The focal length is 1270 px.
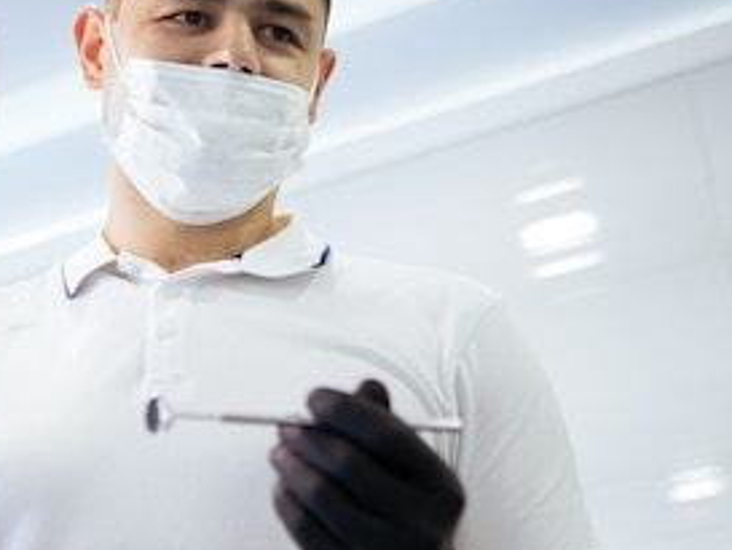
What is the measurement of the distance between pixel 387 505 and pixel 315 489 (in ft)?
0.12

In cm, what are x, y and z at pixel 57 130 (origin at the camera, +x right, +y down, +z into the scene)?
(-62, -29, 253)

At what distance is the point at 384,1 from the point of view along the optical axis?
2.32m

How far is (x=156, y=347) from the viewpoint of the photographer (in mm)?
872

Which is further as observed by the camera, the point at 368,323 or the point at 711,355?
the point at 711,355

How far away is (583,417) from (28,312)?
54.1 inches

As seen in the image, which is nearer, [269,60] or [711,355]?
[269,60]

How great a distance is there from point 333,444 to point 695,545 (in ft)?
5.02

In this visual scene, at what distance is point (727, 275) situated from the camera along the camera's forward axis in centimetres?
214

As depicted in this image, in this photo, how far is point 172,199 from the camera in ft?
3.36

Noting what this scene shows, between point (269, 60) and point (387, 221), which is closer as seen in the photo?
point (269, 60)

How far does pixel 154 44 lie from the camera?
3.46ft

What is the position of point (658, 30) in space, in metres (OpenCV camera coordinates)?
(0.53, -0.44, 2.37)

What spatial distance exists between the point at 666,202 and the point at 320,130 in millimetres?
736

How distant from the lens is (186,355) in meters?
0.87

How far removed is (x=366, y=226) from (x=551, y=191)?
38 cm

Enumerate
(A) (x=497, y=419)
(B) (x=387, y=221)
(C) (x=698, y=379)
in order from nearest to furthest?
(A) (x=497, y=419) → (C) (x=698, y=379) → (B) (x=387, y=221)

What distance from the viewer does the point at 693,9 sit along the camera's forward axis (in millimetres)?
2325

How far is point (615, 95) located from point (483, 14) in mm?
275

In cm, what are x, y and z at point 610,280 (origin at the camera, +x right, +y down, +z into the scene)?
(42, 1, 222)

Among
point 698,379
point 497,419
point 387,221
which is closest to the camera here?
point 497,419

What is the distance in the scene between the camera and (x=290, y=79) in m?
1.06

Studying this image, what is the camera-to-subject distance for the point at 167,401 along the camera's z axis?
827 millimetres
